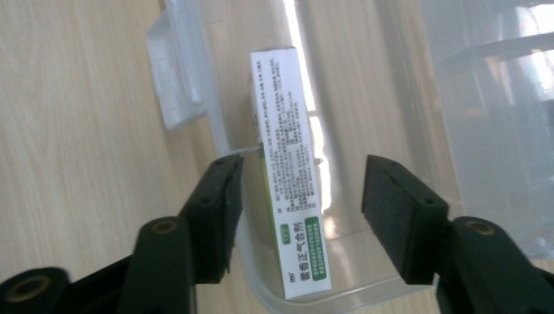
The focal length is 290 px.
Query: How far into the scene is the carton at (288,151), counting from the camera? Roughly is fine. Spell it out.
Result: Sixteen centimetres
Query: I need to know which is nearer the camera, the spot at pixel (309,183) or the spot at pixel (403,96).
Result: The spot at pixel (309,183)
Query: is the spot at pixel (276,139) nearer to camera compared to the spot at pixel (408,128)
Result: Yes
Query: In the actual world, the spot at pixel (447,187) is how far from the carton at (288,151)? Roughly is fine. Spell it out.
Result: Twenty centimetres
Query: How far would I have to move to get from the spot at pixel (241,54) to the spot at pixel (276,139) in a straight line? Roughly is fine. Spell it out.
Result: Thirteen centimetres
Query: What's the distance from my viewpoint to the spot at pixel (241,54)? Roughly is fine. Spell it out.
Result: Twenty-five centimetres
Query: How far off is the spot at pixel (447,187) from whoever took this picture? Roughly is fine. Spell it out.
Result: Twenty-seven centimetres
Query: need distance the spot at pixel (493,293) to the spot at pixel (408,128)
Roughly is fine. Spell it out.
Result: Twenty-four centimetres
